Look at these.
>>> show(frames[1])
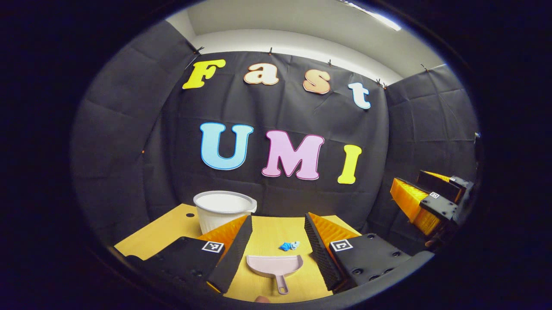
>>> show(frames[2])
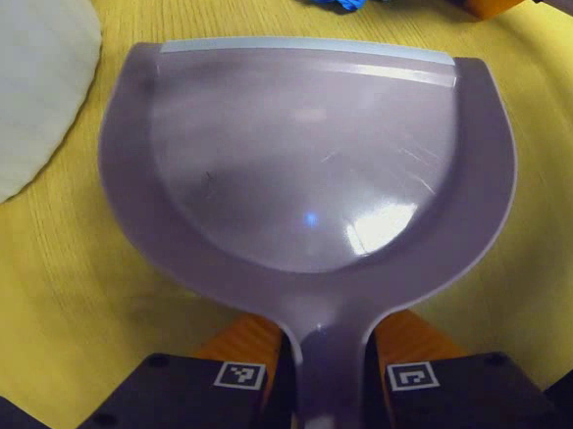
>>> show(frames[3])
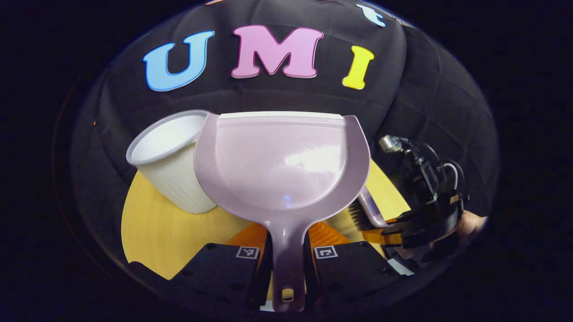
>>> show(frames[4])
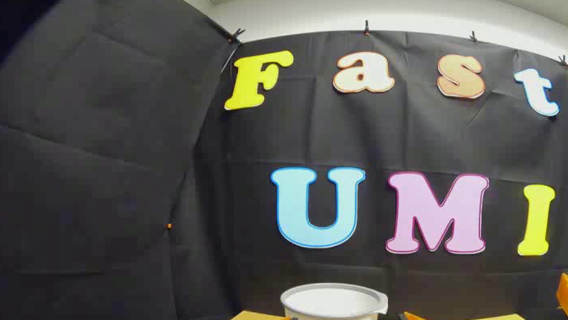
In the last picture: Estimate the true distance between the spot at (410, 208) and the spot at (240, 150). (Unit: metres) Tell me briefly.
About 0.693 m.
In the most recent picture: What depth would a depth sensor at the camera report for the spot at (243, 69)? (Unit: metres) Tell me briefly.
Close to 1.184 m.
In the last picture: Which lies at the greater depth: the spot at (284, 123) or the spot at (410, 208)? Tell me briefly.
The farther one is the spot at (284, 123).
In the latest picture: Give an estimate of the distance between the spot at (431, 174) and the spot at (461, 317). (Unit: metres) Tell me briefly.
My estimate is 0.641 m.
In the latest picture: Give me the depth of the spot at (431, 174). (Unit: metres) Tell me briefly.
Maybe 0.802 m.
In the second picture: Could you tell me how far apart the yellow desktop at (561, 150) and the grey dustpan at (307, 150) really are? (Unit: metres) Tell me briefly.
About 0.195 m, straight-line.
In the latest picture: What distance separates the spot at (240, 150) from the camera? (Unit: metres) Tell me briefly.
The spot at (240, 150) sits about 1.039 m away.
